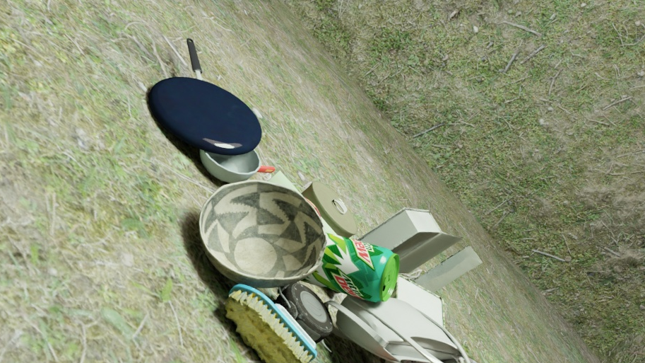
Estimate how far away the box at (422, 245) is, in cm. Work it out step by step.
Edges: (388, 219), (456, 279)
Actual size across the view ≈ 20.0 cm
Size in the image = √((456 - 388)² + (279 - 219)²) = 91 px
Focal length ≈ 650 px
Distance from the camera = focal length · actual size / size in the image = 650 · 20.0 / 91 = 142.9 cm
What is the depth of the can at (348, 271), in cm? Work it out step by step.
Edges: (321, 258), (397, 281)
Actual size across the view ≈ 11.9 cm
Size in the image = √((397 - 321)² + (281 - 258)²) = 79 px
Distance from the camera = focal length · actual size / size in the image = 650 · 11.9 / 79 = 97.9 cm
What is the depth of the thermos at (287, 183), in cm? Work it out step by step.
Edges: (282, 171), (275, 298)
Actual size across the view ≈ 21.9 cm
Size in the image = √((282 - 275)² + (298 - 171)²) = 127 px
Distance from the camera = focal length · actual size / size in the image = 650 · 21.9 / 127 = 112.1 cm
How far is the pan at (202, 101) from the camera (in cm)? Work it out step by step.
Edges: (187, 44), (261, 131)
Actual size across the view ≈ 20.3 cm
Size in the image = √((261 - 187)² + (131 - 44)²) = 114 px
Distance from the camera = focal length · actual size / size in the image = 650 · 20.3 / 114 = 115.7 cm
